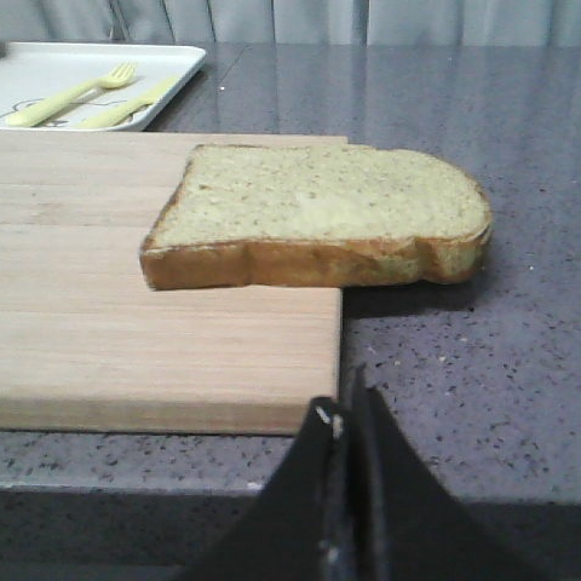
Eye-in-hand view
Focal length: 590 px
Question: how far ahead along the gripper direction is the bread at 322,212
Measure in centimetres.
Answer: 15.0

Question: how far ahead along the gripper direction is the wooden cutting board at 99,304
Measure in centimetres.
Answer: 10.7

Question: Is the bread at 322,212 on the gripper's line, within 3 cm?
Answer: Yes

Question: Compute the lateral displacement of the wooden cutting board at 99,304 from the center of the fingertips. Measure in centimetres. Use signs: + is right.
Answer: -9.2

